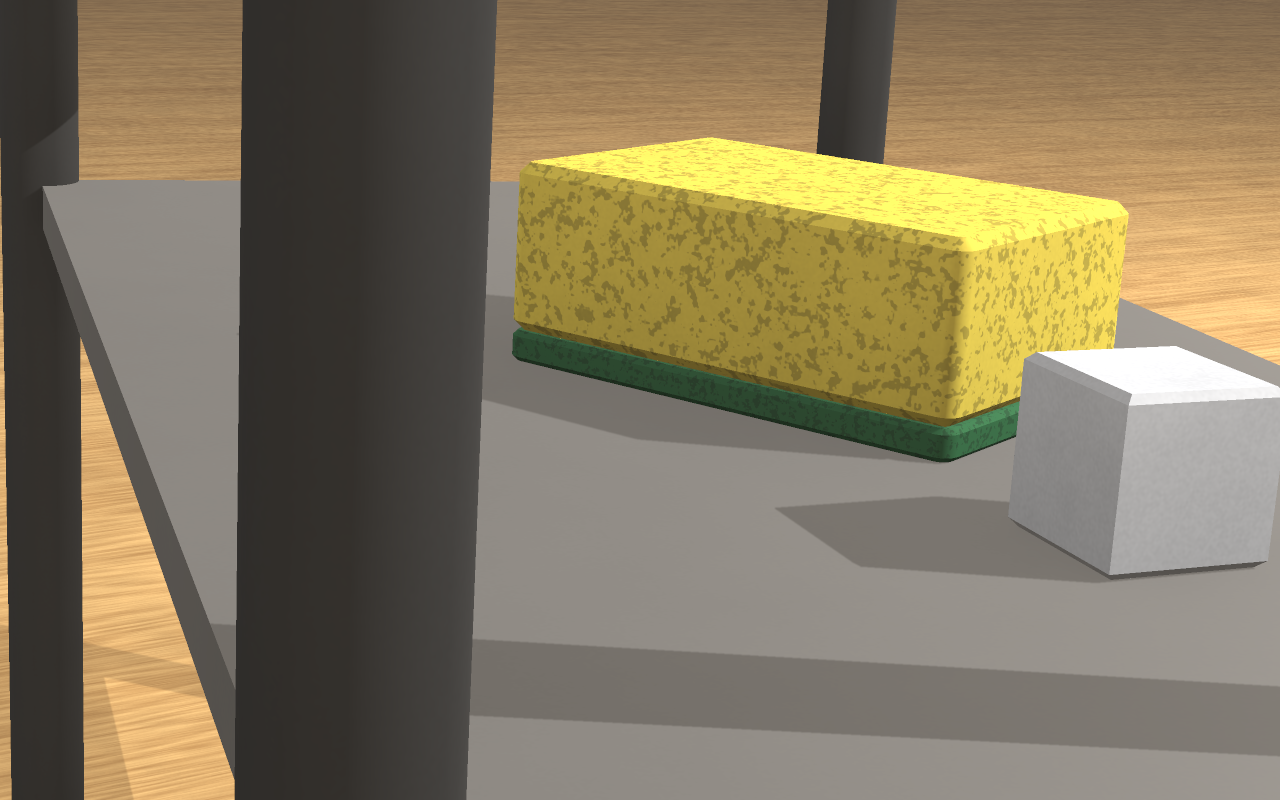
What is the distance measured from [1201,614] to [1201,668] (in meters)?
0.022

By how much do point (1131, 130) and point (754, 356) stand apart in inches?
85.91

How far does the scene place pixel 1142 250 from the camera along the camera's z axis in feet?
5.761

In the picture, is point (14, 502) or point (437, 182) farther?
point (14, 502)

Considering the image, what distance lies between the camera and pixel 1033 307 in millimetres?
389

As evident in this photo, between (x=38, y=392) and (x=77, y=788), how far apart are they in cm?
11.9

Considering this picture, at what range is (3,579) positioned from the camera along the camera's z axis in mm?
889

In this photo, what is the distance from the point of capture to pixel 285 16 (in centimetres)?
17.0

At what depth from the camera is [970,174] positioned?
2.099 metres

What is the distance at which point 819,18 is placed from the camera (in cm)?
372.1

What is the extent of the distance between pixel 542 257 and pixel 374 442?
0.804ft

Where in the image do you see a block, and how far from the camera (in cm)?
(1146, 460), 31.7 cm

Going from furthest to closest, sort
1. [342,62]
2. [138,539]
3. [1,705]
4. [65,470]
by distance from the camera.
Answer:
1. [138,539]
2. [1,705]
3. [65,470]
4. [342,62]

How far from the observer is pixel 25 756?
0.629m

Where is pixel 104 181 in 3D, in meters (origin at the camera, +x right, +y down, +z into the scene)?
(-0.144, -0.059, 0.600)

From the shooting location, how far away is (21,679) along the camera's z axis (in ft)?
2.045

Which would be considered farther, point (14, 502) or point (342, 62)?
point (14, 502)

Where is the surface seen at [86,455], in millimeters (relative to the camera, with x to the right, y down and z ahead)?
(-263, 26, 1060)
